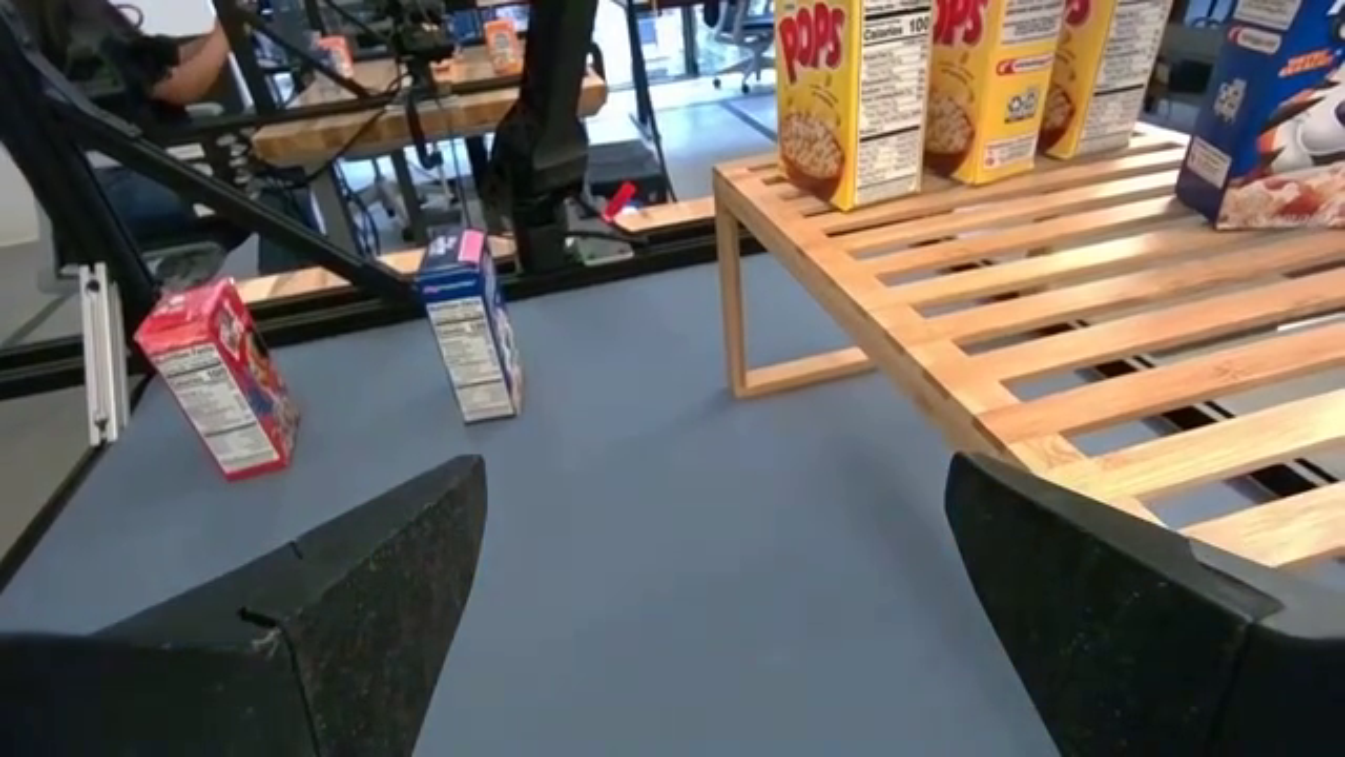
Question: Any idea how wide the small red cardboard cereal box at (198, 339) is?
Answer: roughly 6.5 centimetres

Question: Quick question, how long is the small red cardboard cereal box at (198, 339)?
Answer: roughly 13.1 centimetres

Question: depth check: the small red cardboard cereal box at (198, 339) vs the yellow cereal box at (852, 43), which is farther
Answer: the small red cardboard cereal box

